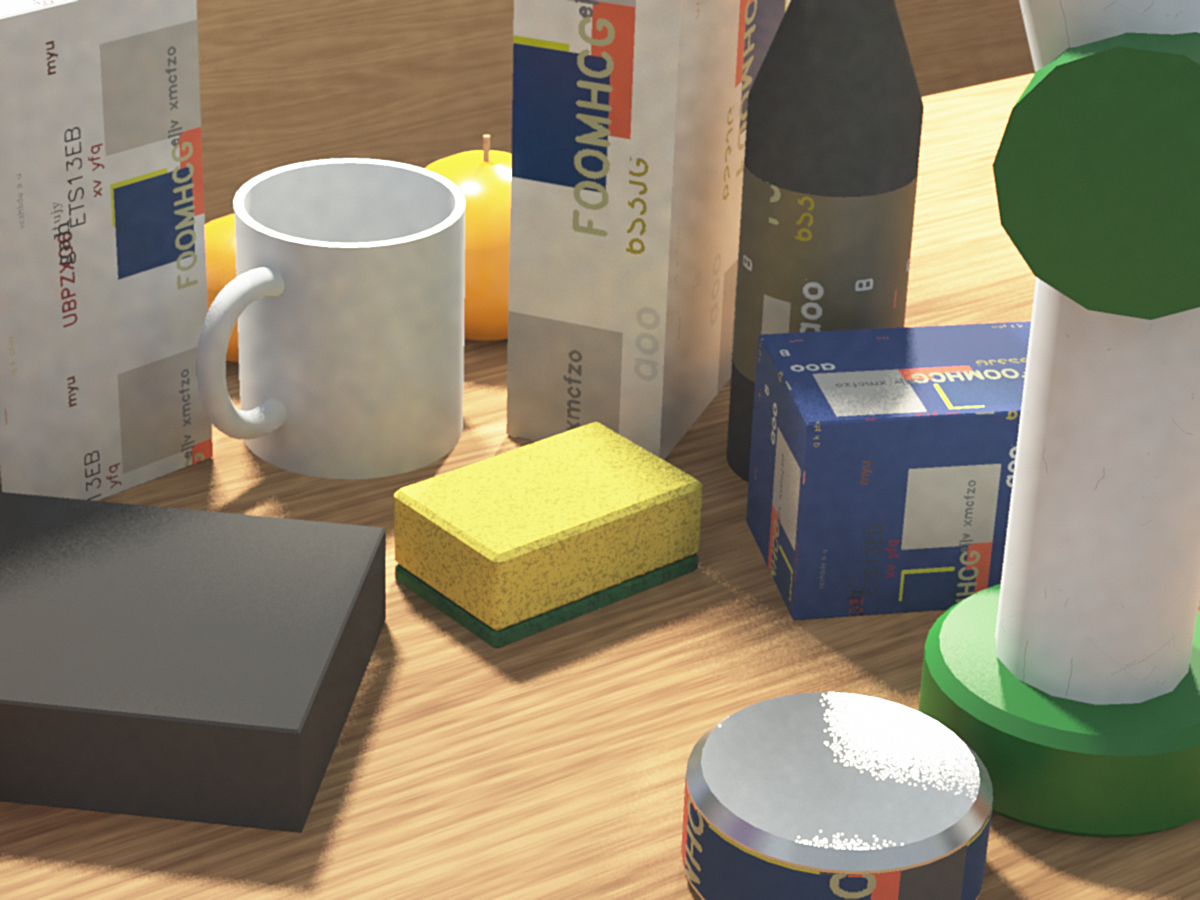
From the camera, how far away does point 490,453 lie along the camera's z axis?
994 millimetres

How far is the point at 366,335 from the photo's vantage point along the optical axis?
94.8 cm

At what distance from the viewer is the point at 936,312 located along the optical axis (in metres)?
1.116

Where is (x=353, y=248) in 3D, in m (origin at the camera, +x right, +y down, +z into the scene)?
(-0.084, -0.068, 0.932)

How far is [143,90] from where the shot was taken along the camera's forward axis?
903mm

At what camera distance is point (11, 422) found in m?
0.912

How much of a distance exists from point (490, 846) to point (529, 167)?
27.4 centimetres

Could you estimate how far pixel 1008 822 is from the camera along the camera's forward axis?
799mm

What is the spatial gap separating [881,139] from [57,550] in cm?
30.1

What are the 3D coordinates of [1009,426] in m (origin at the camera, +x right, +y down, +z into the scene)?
(0.131, -0.007, 0.876)

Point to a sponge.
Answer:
(546, 533)

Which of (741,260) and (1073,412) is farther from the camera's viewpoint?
(741,260)

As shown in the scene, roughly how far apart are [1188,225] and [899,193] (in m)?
0.228

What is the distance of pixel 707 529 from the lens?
949 mm

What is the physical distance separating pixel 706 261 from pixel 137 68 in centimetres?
22.0

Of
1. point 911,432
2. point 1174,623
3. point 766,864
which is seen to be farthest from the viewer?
point 911,432

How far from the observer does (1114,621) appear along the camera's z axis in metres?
0.779

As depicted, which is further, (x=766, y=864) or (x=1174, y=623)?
(x=1174, y=623)
